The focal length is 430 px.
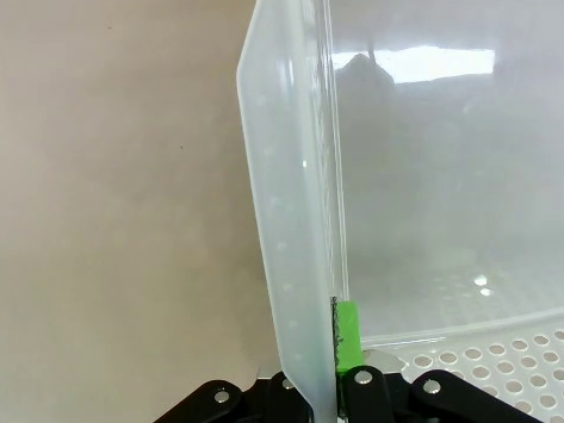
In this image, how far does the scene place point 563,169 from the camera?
6.68 inches

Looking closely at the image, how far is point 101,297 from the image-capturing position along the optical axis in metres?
0.18

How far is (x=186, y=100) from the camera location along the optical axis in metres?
0.15

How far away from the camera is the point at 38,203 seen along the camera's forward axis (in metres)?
0.17

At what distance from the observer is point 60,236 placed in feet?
0.56

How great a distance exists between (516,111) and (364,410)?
0.14 metres

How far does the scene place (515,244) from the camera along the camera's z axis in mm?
183

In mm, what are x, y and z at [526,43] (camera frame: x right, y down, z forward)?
(101, -70, 150)

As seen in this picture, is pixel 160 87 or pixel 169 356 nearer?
pixel 160 87

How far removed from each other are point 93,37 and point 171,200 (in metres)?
0.07

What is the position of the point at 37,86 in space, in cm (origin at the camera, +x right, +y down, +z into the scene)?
(-9.7, -4.8, 14.7)

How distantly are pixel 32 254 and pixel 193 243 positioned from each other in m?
0.08

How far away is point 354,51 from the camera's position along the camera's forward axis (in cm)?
15.3

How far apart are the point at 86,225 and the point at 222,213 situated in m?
0.06

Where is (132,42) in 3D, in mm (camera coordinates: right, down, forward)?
(-55, -62, 144)

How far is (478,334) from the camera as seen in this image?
7.70 inches

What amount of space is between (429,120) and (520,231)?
0.236 ft

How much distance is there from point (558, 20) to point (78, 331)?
263mm

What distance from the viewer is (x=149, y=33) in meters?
0.14

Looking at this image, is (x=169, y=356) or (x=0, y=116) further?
(x=169, y=356)
